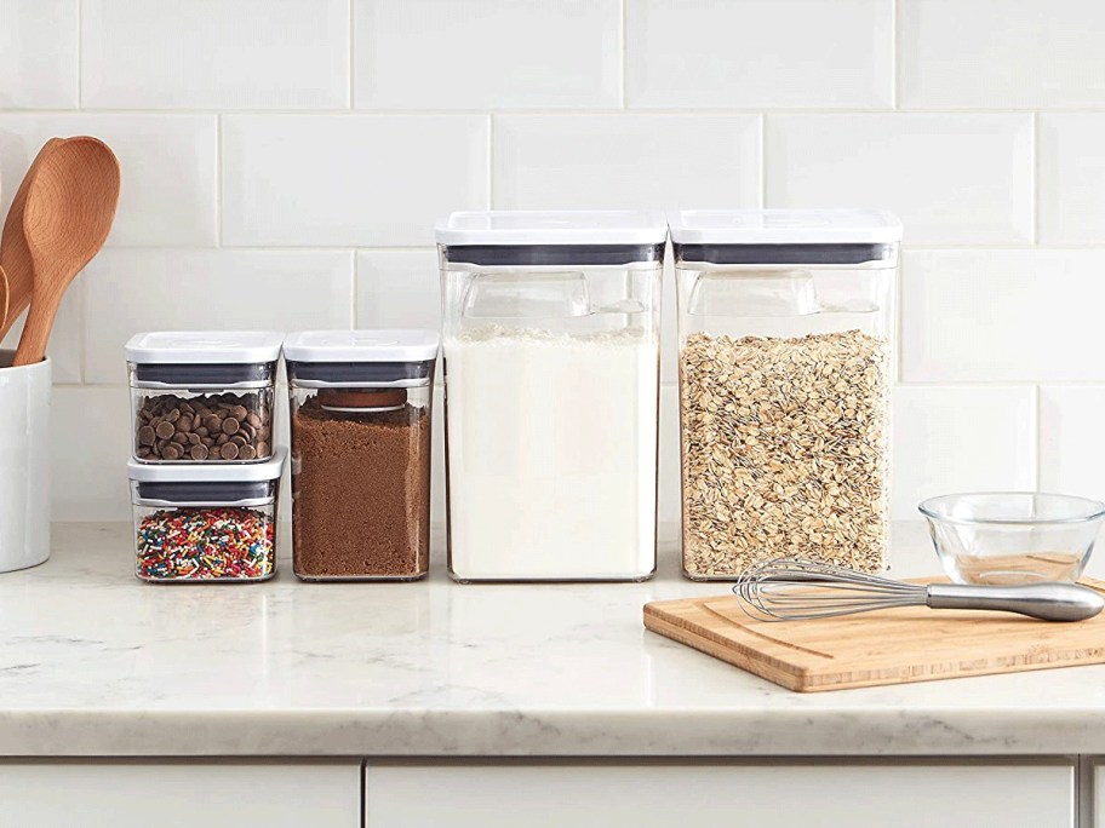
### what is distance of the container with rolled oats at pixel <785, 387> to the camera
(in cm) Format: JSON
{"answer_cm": 147}

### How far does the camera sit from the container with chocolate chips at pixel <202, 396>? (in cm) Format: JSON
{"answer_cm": 150}

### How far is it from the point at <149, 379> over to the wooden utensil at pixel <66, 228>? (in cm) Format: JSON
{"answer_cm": 21}

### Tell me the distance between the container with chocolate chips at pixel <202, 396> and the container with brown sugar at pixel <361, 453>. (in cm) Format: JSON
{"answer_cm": 12}

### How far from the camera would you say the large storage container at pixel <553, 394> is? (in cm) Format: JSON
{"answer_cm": 146}

